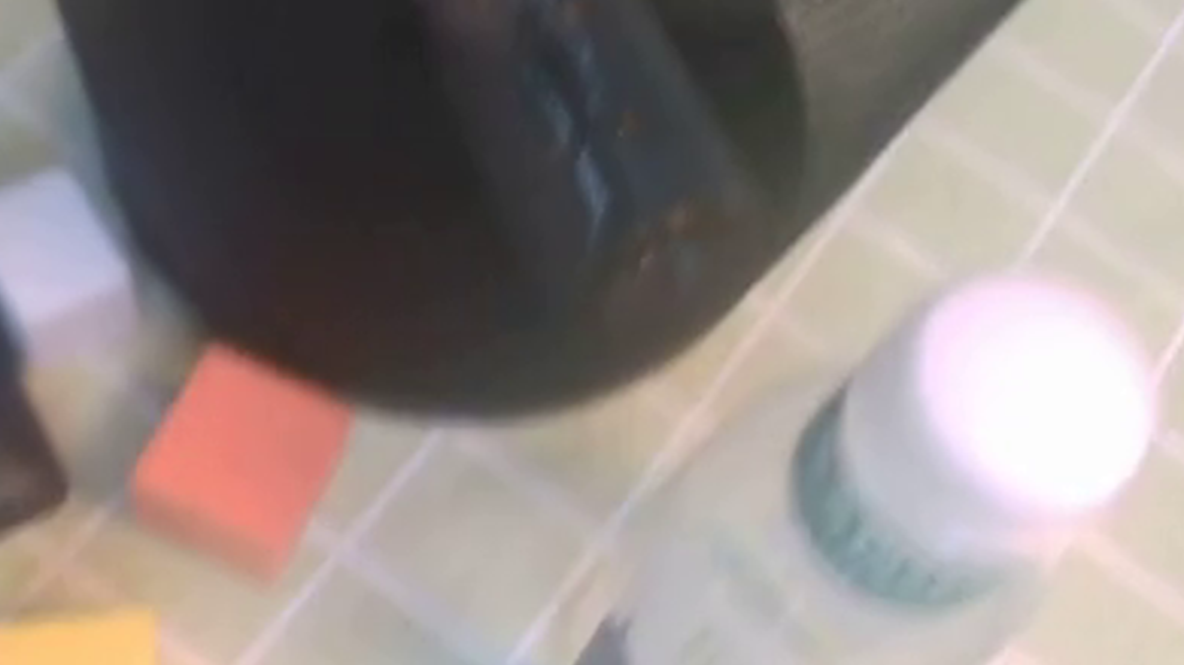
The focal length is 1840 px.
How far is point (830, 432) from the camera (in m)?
0.286
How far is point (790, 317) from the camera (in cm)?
49.2
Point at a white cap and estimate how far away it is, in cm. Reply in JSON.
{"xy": [1000, 417], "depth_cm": 25.9}
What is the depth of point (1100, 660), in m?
0.466
